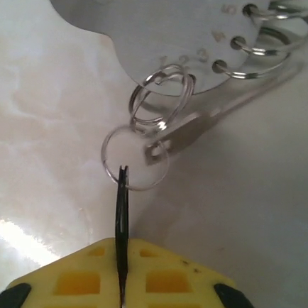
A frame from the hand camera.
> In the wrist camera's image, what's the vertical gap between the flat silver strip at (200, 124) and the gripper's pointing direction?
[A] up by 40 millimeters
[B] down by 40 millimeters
[A] up by 40 millimeters
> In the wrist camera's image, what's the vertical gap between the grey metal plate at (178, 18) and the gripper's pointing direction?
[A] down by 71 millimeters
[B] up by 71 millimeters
[B] up by 71 millimeters
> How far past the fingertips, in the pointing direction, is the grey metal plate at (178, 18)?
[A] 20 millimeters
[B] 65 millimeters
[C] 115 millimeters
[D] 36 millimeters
[D] 36 millimeters
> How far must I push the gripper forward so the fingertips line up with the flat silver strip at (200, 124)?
18 millimeters.
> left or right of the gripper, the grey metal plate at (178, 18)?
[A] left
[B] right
[B] right
